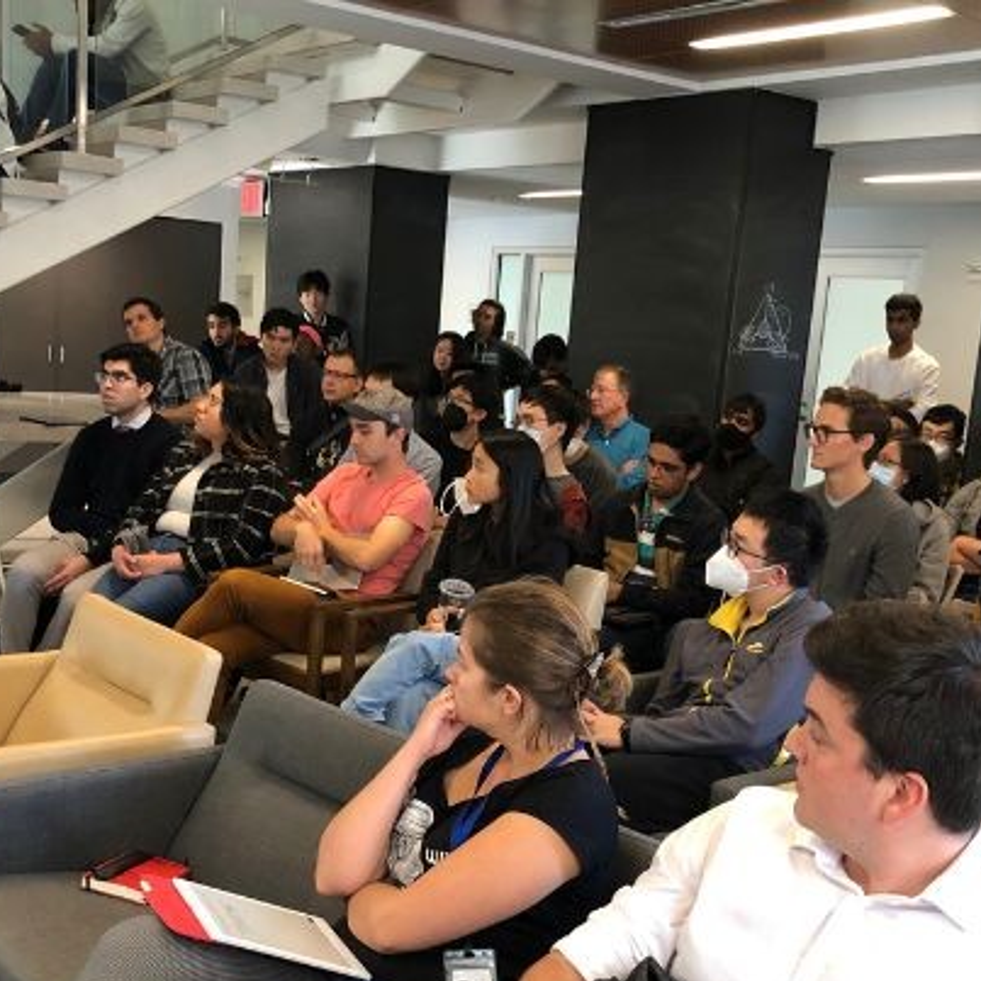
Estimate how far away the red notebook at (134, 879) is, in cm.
279.3
